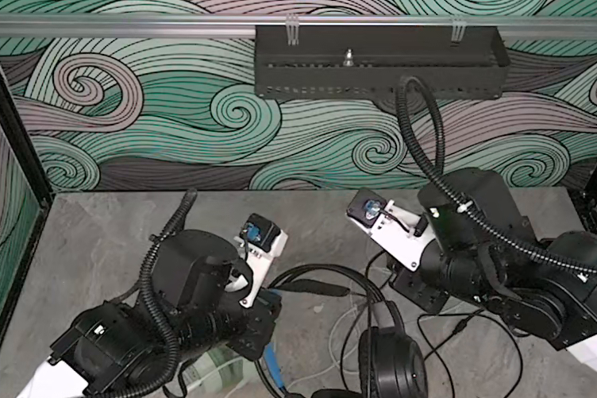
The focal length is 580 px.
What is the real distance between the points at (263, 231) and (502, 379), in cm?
58.2
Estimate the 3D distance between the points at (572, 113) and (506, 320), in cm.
84.5
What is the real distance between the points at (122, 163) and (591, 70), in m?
0.94
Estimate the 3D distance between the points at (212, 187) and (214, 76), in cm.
26.3
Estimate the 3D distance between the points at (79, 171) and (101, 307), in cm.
84.0
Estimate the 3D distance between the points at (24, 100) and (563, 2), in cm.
99.5
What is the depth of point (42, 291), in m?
1.07
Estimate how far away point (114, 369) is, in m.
0.46
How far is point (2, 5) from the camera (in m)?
0.97
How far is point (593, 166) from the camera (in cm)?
124.3
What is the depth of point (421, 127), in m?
1.18
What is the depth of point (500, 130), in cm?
117.8
